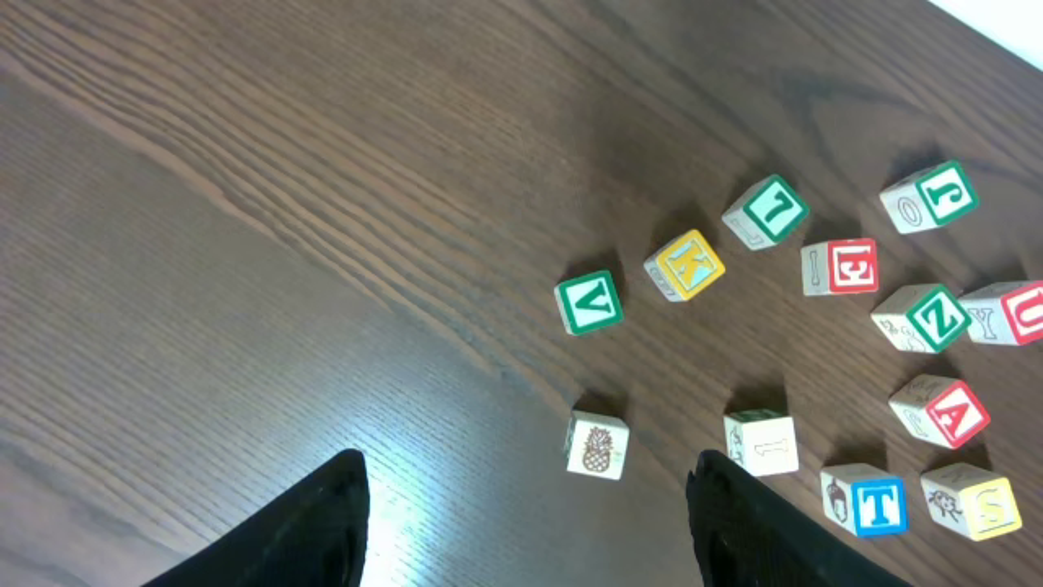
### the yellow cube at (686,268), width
35 mm

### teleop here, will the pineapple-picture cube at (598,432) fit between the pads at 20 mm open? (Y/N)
N

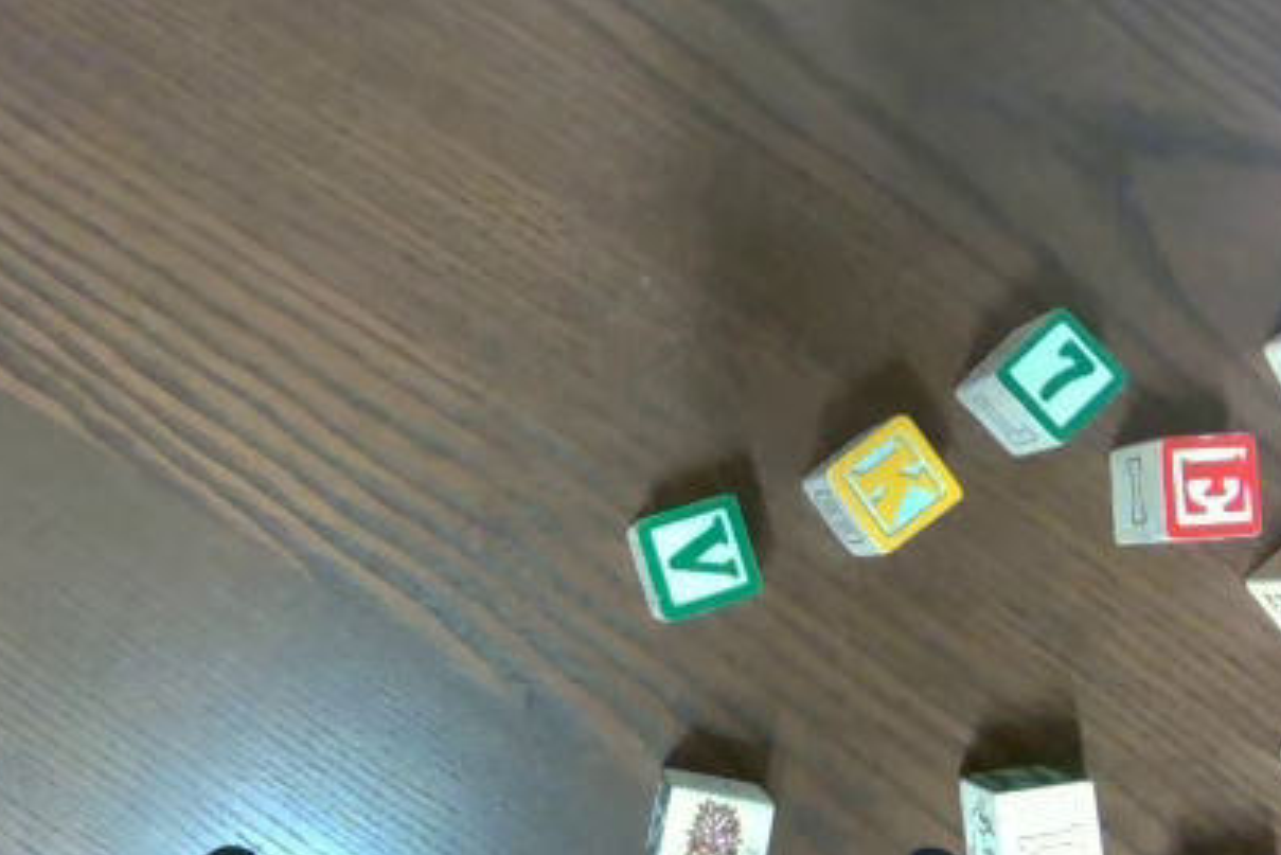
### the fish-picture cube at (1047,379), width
38 mm

